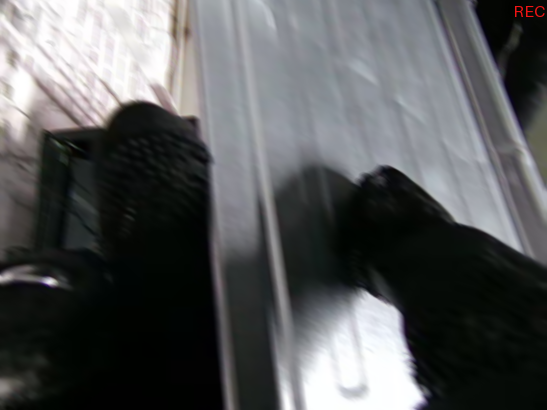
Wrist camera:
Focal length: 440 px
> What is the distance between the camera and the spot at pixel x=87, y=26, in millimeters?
421
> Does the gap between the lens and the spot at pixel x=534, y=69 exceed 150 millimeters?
Yes.
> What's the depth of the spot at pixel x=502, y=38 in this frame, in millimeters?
228
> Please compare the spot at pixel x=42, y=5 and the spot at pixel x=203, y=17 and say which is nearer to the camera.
spot at pixel x=203, y=17
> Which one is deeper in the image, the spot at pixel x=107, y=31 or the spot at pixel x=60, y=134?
spot at pixel x=107, y=31
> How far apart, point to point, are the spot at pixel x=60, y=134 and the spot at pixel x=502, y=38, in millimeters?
280
